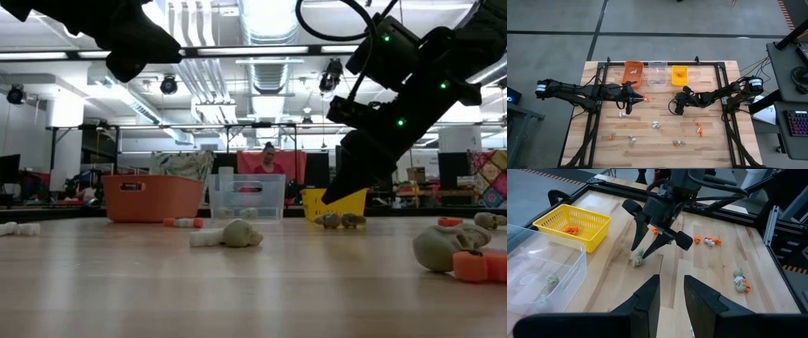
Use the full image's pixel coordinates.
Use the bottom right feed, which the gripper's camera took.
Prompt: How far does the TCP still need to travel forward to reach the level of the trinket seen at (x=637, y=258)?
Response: 267 mm forward.

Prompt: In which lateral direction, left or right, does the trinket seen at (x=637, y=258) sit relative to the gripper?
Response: Left, judging by the image.

